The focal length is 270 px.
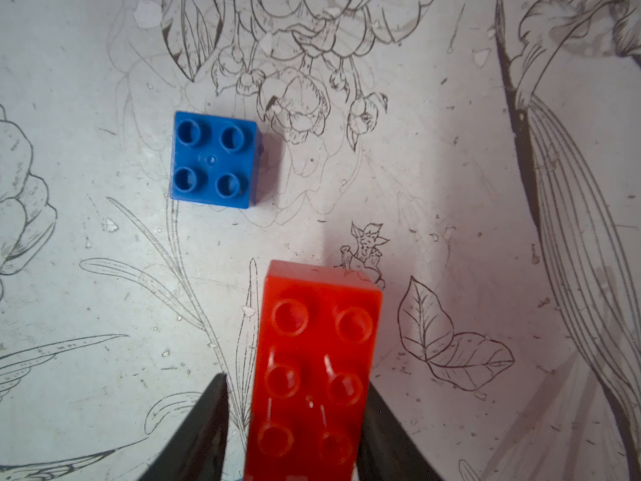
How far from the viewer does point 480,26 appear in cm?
12.2

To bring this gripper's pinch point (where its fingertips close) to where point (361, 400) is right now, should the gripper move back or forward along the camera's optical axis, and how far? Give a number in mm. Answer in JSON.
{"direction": "back", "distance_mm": 20}

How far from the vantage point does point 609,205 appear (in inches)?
5.50

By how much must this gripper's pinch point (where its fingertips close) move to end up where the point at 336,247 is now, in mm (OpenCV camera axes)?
(18, -46, 33)

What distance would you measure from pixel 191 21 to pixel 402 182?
11.2 cm

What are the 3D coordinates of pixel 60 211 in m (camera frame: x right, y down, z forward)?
(-0.122, -0.013, 0.112)

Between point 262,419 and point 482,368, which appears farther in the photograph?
point 482,368

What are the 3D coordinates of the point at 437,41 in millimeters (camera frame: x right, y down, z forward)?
(49, -79, 120)

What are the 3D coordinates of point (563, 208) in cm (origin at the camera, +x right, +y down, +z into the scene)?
(11.0, -1.4, 13.8)

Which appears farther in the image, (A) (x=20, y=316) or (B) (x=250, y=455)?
(A) (x=20, y=316)

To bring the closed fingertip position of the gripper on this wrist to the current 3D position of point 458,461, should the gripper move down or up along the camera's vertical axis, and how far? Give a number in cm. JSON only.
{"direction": "down", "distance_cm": 5.8}

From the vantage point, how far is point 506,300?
14.1 cm

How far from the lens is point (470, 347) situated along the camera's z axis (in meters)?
0.143

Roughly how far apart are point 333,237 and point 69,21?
0.474ft

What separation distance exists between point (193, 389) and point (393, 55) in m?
0.174

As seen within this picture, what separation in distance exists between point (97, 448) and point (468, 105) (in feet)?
0.787

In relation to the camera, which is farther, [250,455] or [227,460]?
[227,460]

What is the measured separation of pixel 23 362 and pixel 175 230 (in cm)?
10.2

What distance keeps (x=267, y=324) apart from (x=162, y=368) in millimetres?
94

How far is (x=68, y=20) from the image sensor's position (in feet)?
0.333

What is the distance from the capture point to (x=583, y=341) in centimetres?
14.9

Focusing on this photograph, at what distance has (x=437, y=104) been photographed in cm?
12.4

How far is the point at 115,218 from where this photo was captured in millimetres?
115

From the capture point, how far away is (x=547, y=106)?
130 mm

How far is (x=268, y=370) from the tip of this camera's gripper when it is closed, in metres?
0.030
